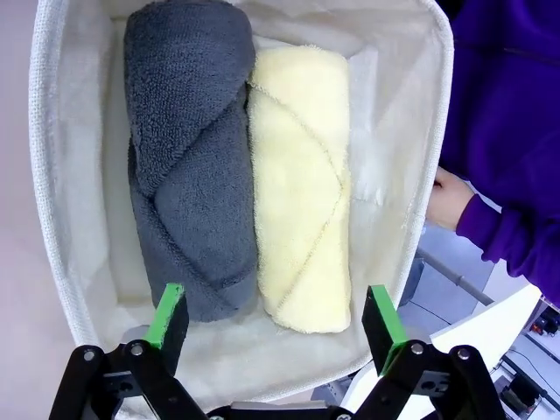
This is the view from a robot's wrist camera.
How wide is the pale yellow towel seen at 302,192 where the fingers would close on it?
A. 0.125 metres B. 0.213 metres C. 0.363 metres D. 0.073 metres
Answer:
D.
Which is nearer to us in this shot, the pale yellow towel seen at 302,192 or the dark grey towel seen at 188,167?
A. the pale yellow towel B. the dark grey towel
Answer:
B.
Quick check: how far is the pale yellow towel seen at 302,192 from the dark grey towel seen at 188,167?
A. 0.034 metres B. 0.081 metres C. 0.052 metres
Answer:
B.
